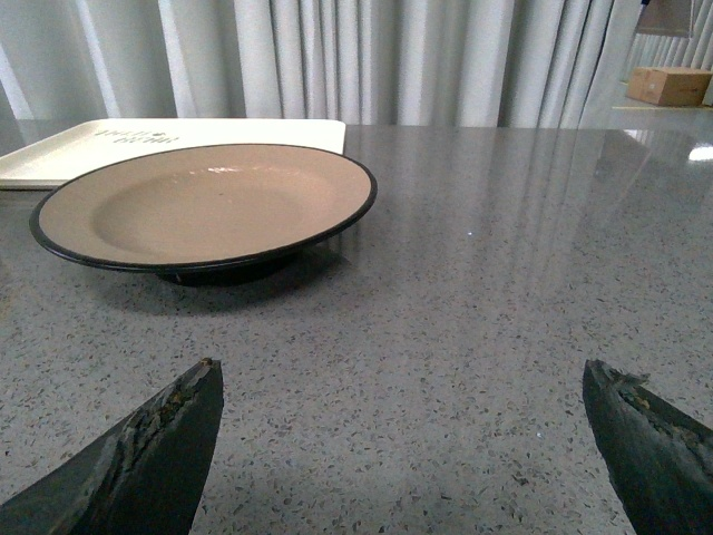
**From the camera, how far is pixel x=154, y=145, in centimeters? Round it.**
58 centimeters

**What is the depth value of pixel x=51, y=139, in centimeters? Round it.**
56 centimeters

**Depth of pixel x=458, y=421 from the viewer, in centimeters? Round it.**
20 centimeters

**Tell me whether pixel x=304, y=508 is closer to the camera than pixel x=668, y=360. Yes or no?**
yes

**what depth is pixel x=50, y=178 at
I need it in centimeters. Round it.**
44 centimeters

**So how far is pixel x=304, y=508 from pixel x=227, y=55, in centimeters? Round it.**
70 centimeters

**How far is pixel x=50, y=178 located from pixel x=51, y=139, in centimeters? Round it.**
17 centimeters

